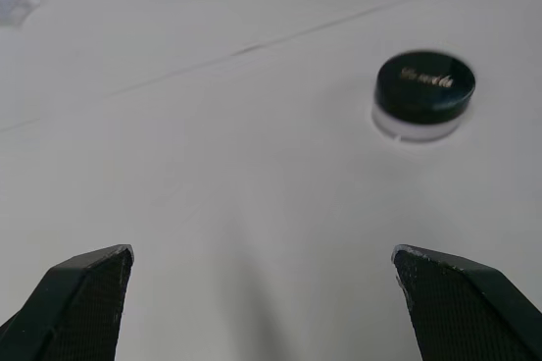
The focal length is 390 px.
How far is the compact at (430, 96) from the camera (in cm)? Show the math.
Real span ≈ 5.2 cm
Edge pixels: (375, 89), (468, 102)
Span in the image = √((468 - 375)² + (102 - 89)²) = 94 px
Distance from the camera = focal length · real span / span in the image = 390 · 5.2 / 94 = 21.6 cm
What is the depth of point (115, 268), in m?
0.088
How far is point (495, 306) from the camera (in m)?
0.065
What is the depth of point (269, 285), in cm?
20.8
